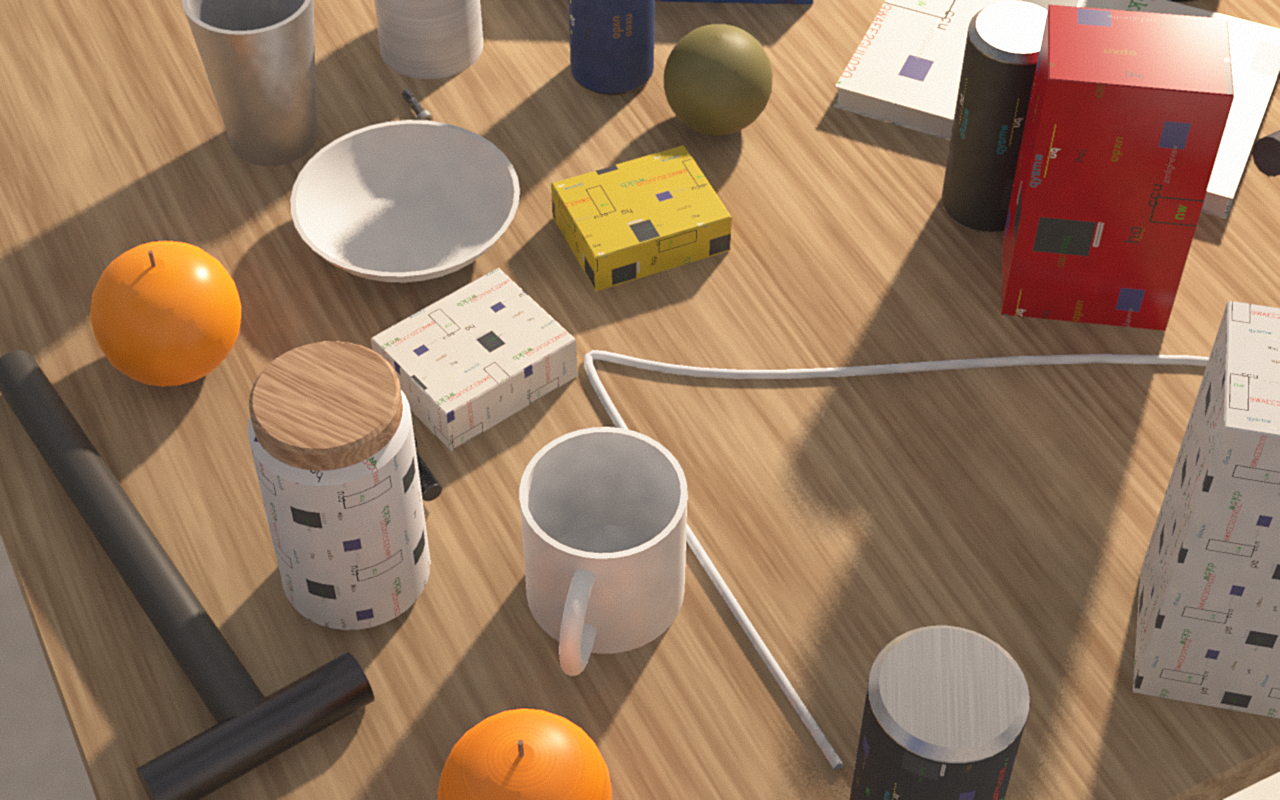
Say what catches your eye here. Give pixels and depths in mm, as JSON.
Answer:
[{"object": "box", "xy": [477, 357], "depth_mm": 1051}]

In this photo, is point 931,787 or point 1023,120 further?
point 1023,120

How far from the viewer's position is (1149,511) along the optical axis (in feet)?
3.35

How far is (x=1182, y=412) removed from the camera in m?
1.07

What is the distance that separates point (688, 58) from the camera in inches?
46.12

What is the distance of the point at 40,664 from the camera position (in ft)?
6.72

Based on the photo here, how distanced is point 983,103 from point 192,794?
555 mm

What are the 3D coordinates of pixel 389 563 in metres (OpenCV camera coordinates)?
(-0.119, 0.078, 0.938)

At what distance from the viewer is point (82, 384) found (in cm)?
107.9

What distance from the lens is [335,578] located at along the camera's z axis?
93.3 centimetres

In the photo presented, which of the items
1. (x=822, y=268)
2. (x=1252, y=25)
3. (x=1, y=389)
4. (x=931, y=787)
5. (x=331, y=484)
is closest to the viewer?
(x=931, y=787)

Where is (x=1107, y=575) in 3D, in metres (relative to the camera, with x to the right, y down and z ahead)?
(0.236, 0.089, 0.995)

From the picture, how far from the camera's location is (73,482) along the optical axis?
1.00m

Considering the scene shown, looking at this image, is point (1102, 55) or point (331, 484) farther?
point (1102, 55)

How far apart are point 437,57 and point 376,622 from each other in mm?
424

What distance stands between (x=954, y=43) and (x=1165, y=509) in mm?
419

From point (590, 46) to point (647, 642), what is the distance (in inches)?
16.39

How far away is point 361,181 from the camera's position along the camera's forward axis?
117.2cm
